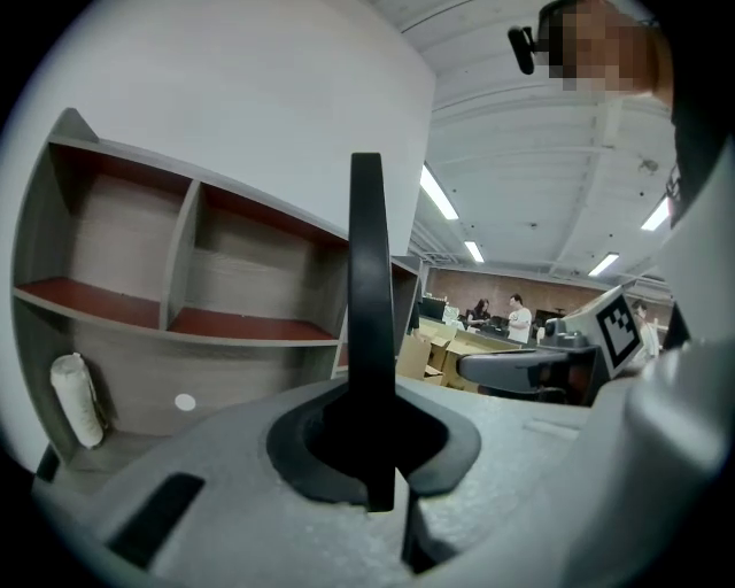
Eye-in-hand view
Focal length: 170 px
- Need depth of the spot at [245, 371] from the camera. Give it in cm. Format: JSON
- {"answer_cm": 33.9}
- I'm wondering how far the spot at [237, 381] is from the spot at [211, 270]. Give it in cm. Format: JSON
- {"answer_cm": 26.1}
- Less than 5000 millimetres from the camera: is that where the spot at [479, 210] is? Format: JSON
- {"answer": true}
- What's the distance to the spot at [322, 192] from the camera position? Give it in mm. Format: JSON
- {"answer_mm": 409}
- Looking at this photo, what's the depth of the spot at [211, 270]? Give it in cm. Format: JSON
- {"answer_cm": 27.3}
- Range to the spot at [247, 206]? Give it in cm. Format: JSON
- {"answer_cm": 23.6}
